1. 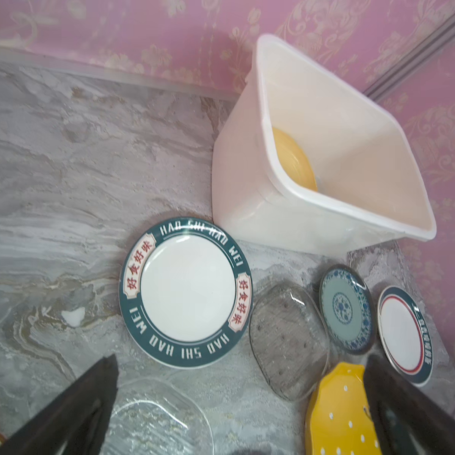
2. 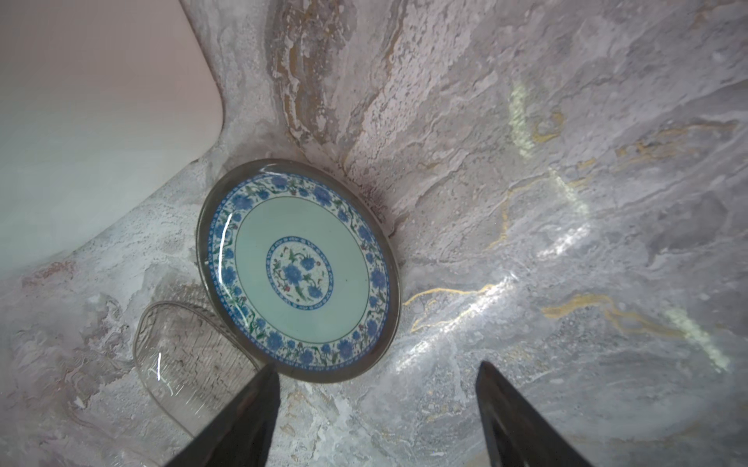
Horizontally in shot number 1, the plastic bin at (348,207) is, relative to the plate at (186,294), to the right.
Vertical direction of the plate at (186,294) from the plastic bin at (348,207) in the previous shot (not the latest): down
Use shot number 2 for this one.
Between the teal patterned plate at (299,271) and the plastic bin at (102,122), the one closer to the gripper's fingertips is the teal patterned plate.
